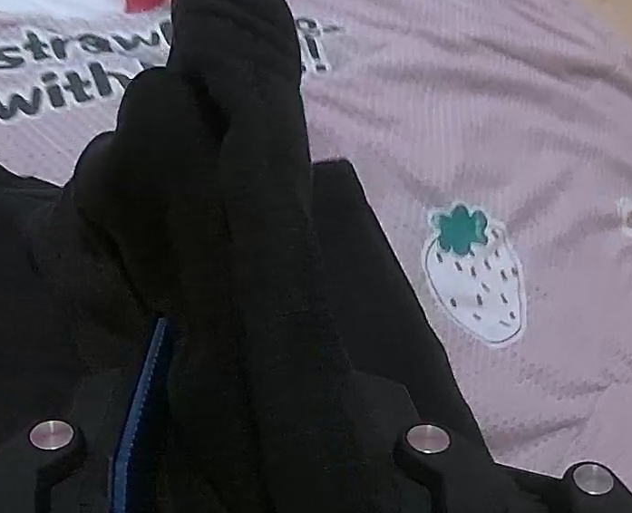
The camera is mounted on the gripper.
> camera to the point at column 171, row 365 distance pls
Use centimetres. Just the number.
10.1
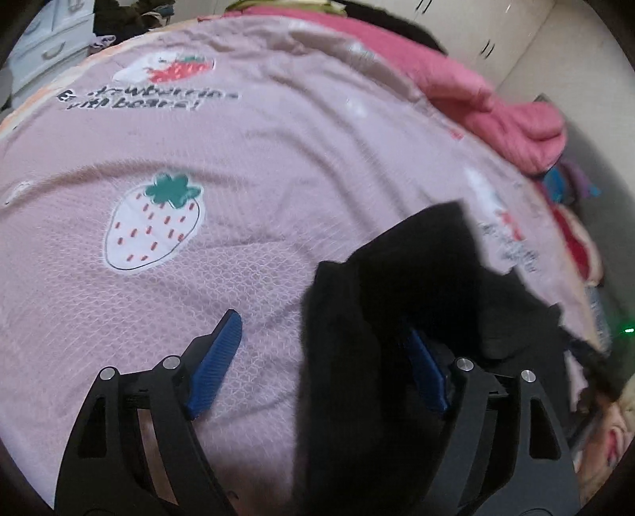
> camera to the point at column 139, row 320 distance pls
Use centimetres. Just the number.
9.0
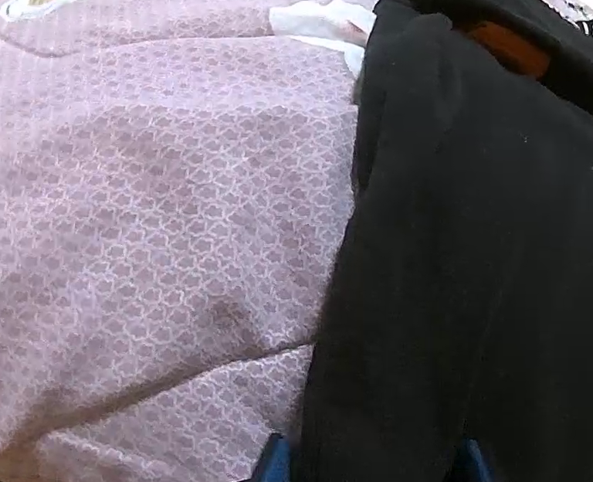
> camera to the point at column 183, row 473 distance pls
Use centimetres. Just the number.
10.3
